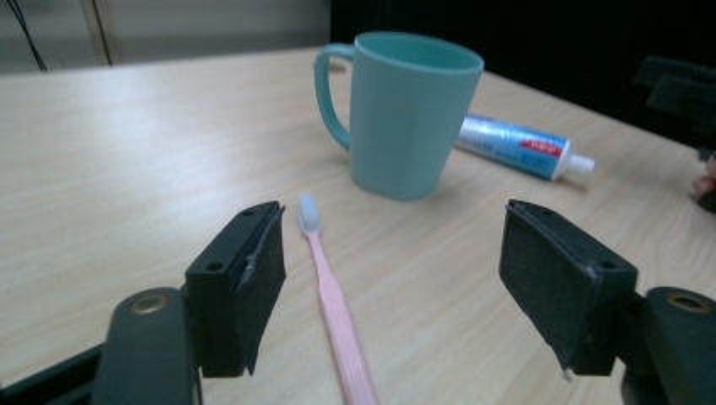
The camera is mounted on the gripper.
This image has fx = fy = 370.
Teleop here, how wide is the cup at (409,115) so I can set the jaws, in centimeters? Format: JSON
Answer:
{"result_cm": 11.0}
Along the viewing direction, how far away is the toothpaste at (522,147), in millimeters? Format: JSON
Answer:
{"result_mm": 327}
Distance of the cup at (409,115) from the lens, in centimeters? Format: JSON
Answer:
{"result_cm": 23.0}
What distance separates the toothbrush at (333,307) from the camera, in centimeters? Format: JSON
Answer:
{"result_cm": 18.8}
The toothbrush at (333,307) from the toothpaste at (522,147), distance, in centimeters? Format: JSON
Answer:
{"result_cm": 23.5}
